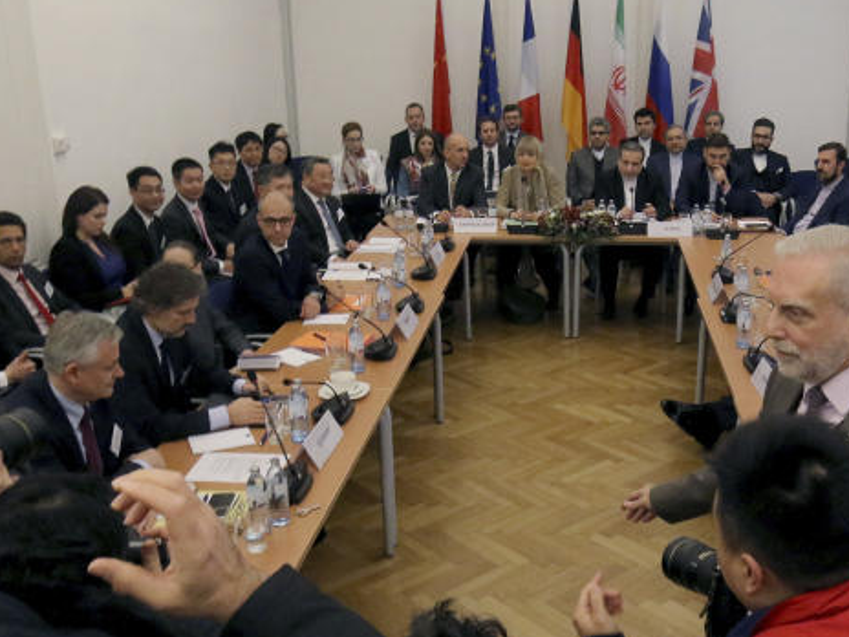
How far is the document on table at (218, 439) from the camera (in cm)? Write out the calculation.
Edges: (190, 447), (254, 435)
Physical span ~ 23.5 cm
Span in the image = sqrt((254 - 190)**2 + (447 - 435)**2) = 65 px
Focal length ~ 930 px
Distance = focal length * physical span / span in the image = 930 * 23.5 / 65 = 336.2 cm
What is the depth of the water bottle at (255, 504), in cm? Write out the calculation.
Edges: (258, 466), (256, 553)
Physical span ~ 25.5 cm
Span in the image = sqrt((258 - 256)**2 + (553 - 466)**2) = 87 px
Distance = focal length * physical span / span in the image = 930 * 25.5 / 87 = 272.6 cm
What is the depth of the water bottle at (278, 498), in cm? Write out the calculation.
Edges: (277, 460), (282, 527)
Physical span ~ 20.4 cm
Span in the image = sqrt((282 - 277)**2 + (527 - 460)**2) = 67 px
Distance = focal length * physical span / span in the image = 930 * 20.4 / 67 = 283.2 cm
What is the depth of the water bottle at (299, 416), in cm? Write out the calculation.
Edges: (298, 380), (301, 443)
Physical span ~ 23.0 cm
Span in the image = sqrt((301 - 298)**2 + (443 - 380)**2) = 63 px
Distance = focal length * physical span / span in the image = 930 * 23.0 / 63 = 339.5 cm
